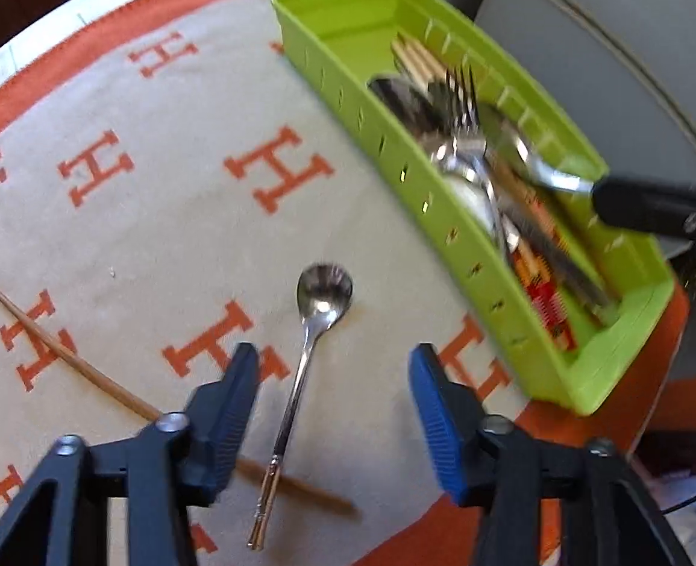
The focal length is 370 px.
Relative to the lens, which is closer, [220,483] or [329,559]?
[220,483]

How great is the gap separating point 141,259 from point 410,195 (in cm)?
14.6

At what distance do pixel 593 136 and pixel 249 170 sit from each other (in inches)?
23.23

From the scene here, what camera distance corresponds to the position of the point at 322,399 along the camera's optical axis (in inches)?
6.62

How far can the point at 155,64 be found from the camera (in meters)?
0.211

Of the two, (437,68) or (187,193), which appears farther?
(437,68)

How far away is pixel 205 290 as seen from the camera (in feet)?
0.571

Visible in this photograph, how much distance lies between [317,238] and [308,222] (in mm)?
10

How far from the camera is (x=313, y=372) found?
171 millimetres

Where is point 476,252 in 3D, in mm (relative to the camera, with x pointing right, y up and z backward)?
(58, 13, -160)

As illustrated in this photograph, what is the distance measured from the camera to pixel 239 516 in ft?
0.478

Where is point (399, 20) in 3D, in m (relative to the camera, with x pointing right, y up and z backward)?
(0.045, 0.213, -0.246)

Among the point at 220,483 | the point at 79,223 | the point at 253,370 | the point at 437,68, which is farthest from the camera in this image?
the point at 437,68

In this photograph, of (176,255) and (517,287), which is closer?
(517,287)

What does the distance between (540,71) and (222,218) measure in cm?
59.7

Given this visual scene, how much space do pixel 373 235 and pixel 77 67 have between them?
27.8 cm

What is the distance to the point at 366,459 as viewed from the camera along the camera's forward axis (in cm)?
16.2

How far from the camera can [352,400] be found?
0.170 meters

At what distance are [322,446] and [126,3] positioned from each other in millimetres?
402

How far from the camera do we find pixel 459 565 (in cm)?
14.9

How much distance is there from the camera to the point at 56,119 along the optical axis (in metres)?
0.188

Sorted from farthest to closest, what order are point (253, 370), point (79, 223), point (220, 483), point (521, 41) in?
point (521, 41)
point (79, 223)
point (253, 370)
point (220, 483)

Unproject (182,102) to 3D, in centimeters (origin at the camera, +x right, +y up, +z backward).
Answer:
(-10.8, 11.7, -20.4)
